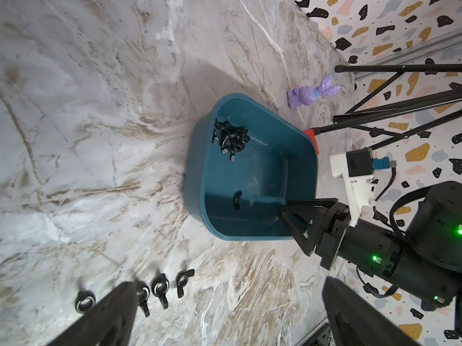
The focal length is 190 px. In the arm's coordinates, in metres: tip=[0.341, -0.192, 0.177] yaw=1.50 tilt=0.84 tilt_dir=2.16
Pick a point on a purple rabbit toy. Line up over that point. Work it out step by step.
Purple rabbit toy: pixel (301, 95)
Spot straight below the gripper: (133, 230)
Error right in the picture ≈ 0.286 m
Error up in the picture ≈ 0.205 m
Picture right, in the arm's axes = (cos(yaw), sin(yaw)) = (cos(1.50), sin(1.50)) = (0.071, 0.997)
Picture up, in the arm's axes = (-sin(yaw), cos(yaw)) = (-0.997, 0.071)
Move = error right · picture right + error up · picture up = 0.286 · (0.071, 0.997) + 0.205 · (-0.997, 0.071) = (-0.184, 0.300) m
Goal = tip + move = (0.341, -0.192) + (-0.184, 0.300) = (0.157, 0.108) m
Distance to move = √((-0.184)² + 0.300²) = 0.352 m
Lined up already (within 0.02 m)? 0.352 ≥ 0.02, so no
